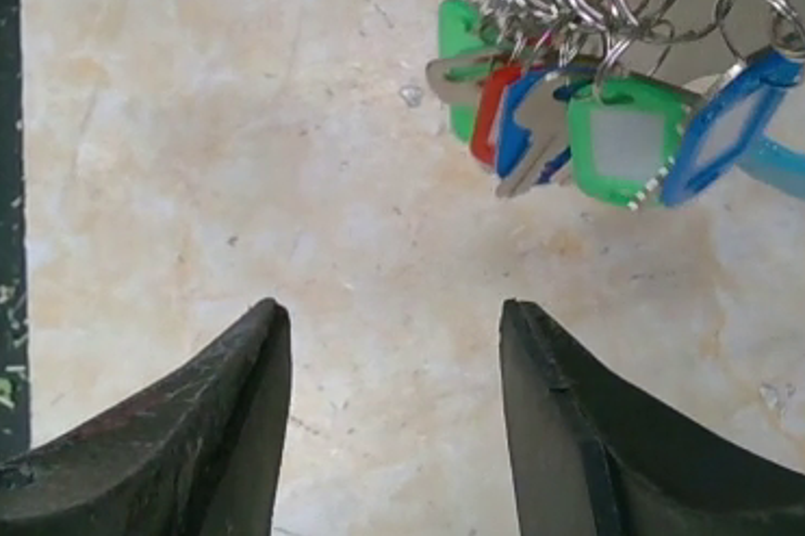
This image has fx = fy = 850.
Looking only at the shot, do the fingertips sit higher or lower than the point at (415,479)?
higher
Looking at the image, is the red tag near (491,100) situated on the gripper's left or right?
right
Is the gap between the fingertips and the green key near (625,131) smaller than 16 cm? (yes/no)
yes
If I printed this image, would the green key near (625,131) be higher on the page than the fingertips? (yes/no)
yes
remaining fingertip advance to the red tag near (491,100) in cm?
roughly 6.1 cm
